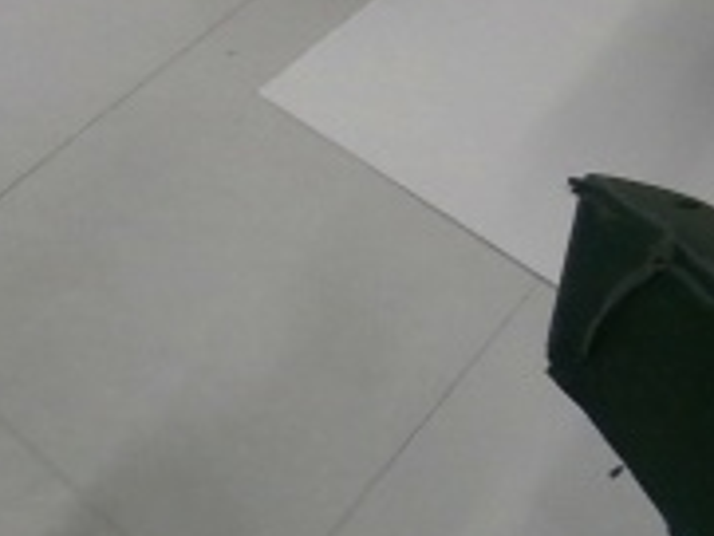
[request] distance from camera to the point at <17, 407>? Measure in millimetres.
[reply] Close to 142 mm.
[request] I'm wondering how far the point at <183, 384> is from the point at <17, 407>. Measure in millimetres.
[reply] It comes to 30 mm.
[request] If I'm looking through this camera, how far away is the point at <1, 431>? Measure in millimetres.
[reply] About 139 mm.
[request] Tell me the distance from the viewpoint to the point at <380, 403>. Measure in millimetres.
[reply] 155 mm, roughly.
